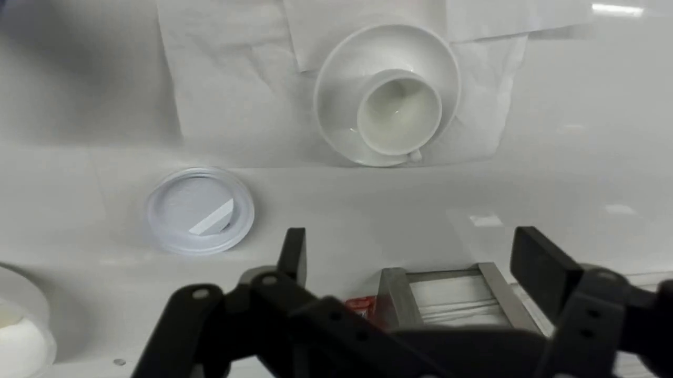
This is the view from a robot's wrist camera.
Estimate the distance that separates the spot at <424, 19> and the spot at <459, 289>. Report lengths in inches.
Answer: 11.3 inches
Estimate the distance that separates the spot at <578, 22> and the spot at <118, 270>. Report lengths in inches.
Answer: 18.8 inches
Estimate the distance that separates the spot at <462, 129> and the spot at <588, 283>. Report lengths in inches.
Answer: 10.2 inches
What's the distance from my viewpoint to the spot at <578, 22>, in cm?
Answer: 31.0 centimetres
